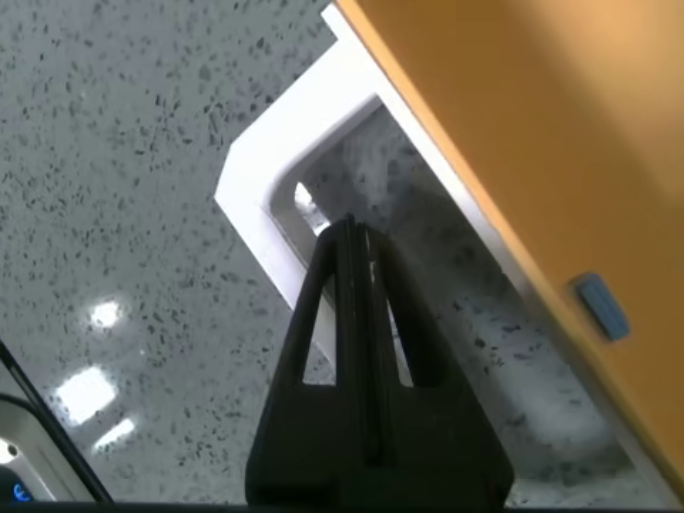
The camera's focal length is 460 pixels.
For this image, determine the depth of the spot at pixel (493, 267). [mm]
140 mm
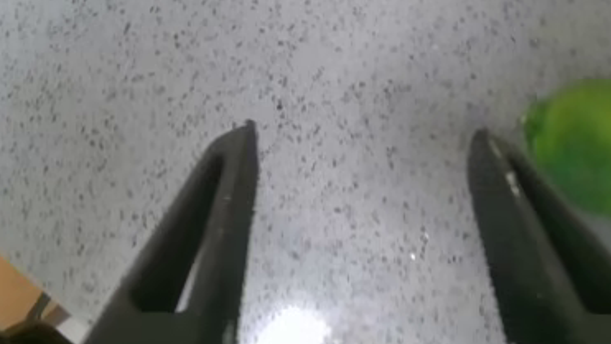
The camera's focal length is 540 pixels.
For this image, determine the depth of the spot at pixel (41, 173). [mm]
327 mm
